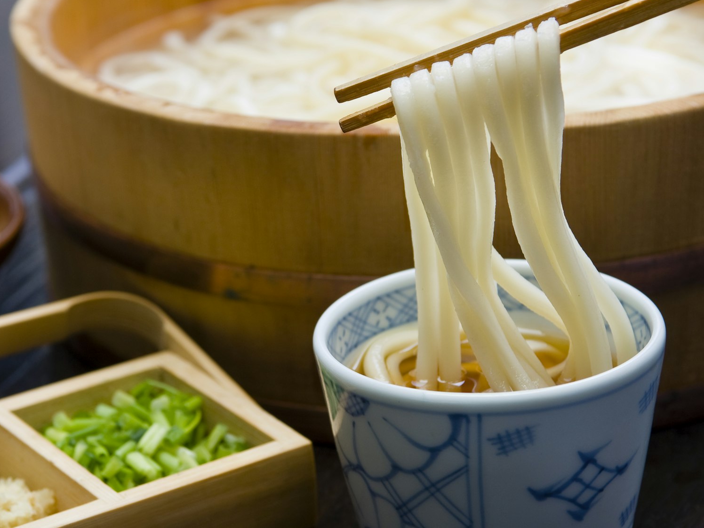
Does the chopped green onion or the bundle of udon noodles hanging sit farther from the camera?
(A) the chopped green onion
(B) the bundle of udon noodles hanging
(A)
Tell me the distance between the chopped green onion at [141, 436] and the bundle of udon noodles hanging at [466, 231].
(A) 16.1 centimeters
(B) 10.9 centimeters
(B)
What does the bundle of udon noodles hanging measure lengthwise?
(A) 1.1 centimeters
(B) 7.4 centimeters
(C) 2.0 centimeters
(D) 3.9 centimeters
(B)
